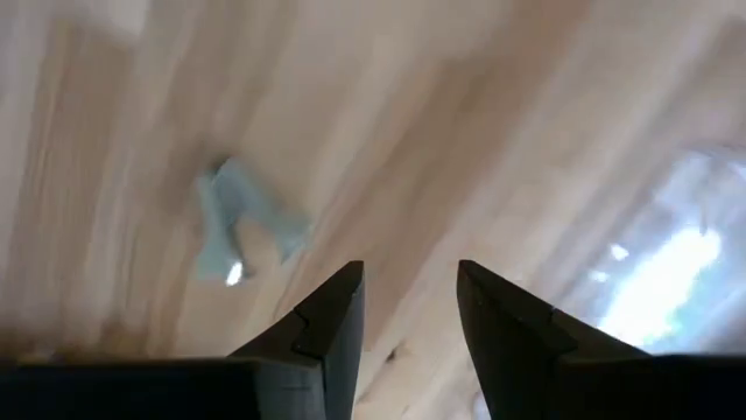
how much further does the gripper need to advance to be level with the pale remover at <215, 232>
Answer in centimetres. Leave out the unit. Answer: 8.6
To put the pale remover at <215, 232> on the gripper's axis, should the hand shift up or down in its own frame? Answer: down
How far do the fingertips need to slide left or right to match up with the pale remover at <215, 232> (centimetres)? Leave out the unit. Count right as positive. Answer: -9.6
